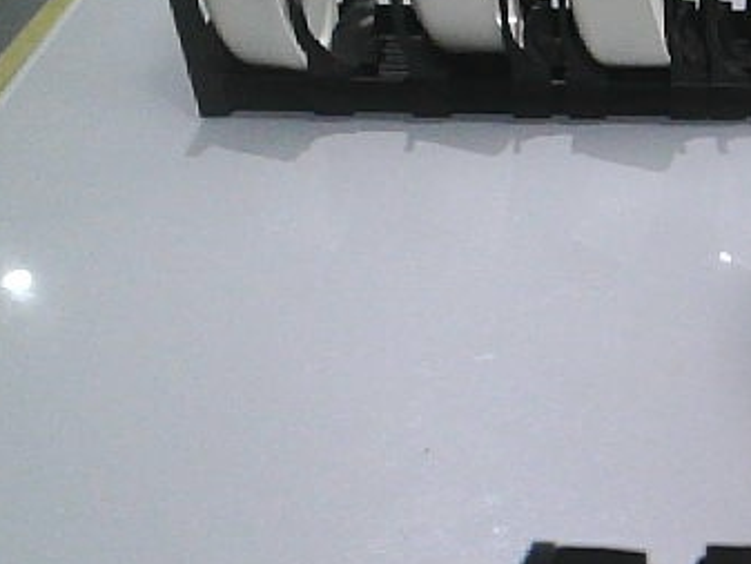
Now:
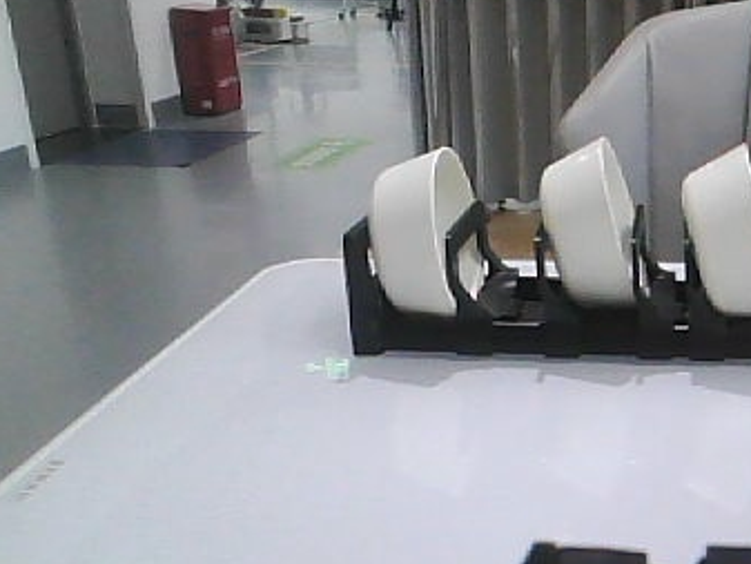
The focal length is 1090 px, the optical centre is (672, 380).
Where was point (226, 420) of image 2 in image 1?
[70, 213]
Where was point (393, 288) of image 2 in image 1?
[232, 38]
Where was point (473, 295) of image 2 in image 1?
[325, 42]
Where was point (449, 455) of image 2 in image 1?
[317, 256]
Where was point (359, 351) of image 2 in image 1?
[206, 112]
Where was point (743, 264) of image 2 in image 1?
[622, 16]
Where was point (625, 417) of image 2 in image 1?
[501, 199]
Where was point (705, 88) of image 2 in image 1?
out of view
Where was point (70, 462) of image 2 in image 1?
out of view
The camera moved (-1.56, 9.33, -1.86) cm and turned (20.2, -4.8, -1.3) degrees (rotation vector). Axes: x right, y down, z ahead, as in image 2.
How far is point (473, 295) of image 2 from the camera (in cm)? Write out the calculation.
Same point in image 1: (325, 42)
Lens distortion: small
Corrected for the turn = (325, 42) rotated by (-20.2, 4.8, 1.3) degrees = (440, 433)
Shift in y = 433 - 295 = 138 px
Pixels from centre = 433 - 380 = 53 px
Depth = (focal length * move down - pixels from centre * move ahead) / shift = (1090 * 9.33 - 53 * (-1.86)) / 138 = (10169.7 - (-98.58)) / 138 = 10268.28 / 138 = 74.4 cm
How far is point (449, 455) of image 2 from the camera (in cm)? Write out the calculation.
Same point in image 1: (317, 256)
Lens distortion: small
Corrected for the turn = (317, 256) rotated by (-20.2, 4.8, 1.3) degrees = (408, 637)
Shift in y = 637 - 455 = 182 px
Pixels from centre = 637 - 380 = 257 px
Depth = (focal length * move down - pixels from centre * move ahead) / shift = (1090 * 9.33 - 257 * (-1.86)) / 182 = (10169.7 - (-478.02)) / 182 = 10647.72 / 182 = 58.5 cm
